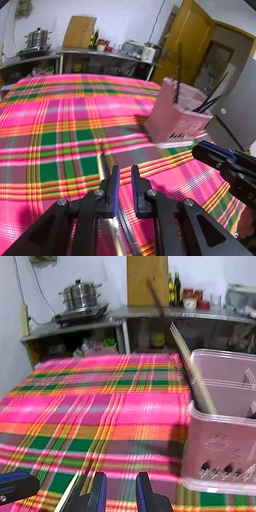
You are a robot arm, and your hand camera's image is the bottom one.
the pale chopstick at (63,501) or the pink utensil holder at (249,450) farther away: The pale chopstick.
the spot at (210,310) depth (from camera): 52.1 inches.
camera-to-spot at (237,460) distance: 7.6 inches.
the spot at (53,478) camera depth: 10.4 inches.
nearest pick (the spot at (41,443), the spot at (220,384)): The spot at (220,384).
